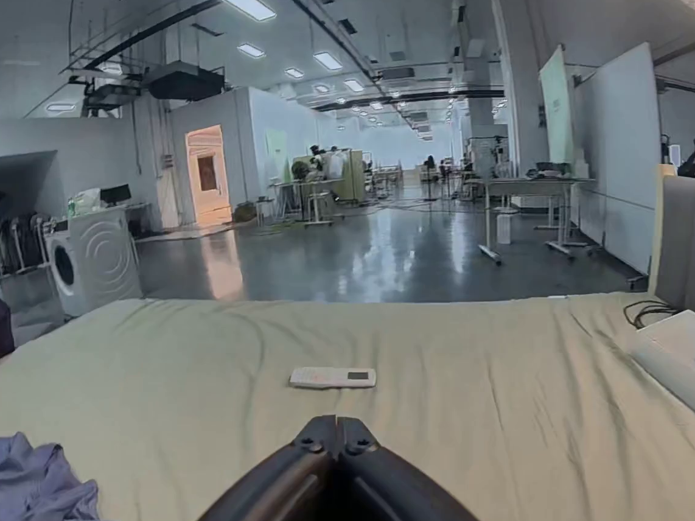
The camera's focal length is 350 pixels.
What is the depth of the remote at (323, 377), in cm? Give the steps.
Actual span ~ 15.9 cm
Endpoints: (290, 377), (375, 377)
Span in the image = 375 - 290 = 85 px
Depth = focal length * actual span / span in the image = 350 * 15.9 / 85 = 65.5 cm
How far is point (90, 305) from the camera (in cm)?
228.2
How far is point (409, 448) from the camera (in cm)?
44.6
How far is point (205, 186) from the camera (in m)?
7.455
